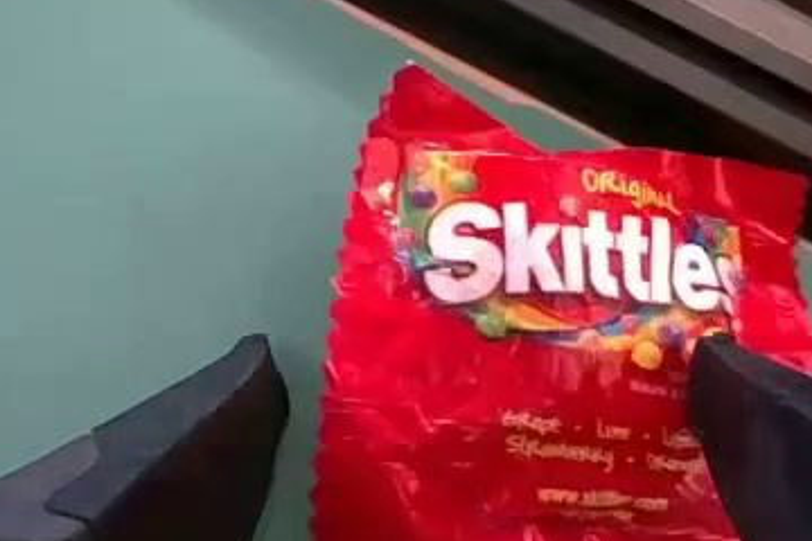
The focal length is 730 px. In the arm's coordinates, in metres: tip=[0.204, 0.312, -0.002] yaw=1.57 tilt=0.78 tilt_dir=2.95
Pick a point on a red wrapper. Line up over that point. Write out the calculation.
Red wrapper: pixel (542, 269)
Going straight down, the gripper lands at: (488, 371)
Gap right in the image ≈ 0.006 m
Gap up in the image ≈ 0.013 m
Image right, in the arm's axes = (cos(yaw), sin(yaw)) = (cos(1.57), sin(1.57)) = (0.001, 1.000)
Image up, in the arm's axes = (-sin(yaw), cos(yaw)) = (-1.000, 0.001)
Move = gap right × image right + gap up × image up = 0.006 × (0.001, 1.000) + 0.013 × (-1.000, 0.001) = (-0.013, 0.006) m
New position = tip + move = (0.204, 0.312) + (-0.013, 0.006) = (0.191, 0.318) m
Distance to move = √((-0.013)² + 0.006²) = 0.014 m
Lined up to begin with (within 0.02 m)? 0.014 < 0.02, so yes
